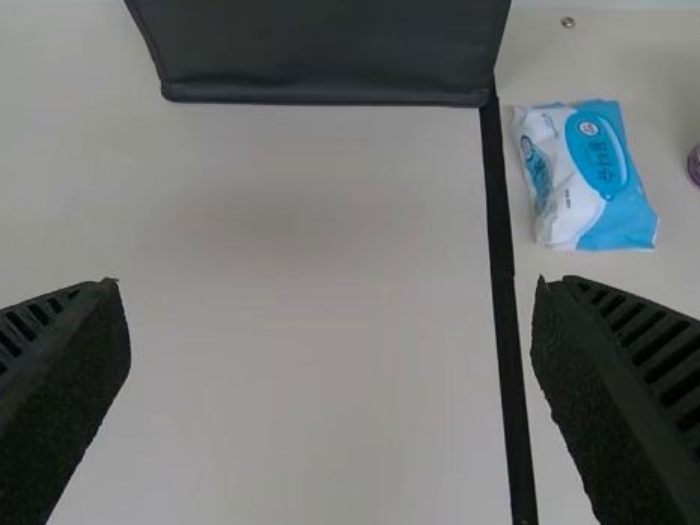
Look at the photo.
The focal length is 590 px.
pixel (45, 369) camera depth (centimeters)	8.6
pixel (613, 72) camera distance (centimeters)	55.2
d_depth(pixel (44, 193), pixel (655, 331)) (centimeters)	41.8
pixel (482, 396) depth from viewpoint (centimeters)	42.6
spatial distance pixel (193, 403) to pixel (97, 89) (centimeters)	31.5
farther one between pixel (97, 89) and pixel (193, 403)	pixel (97, 89)
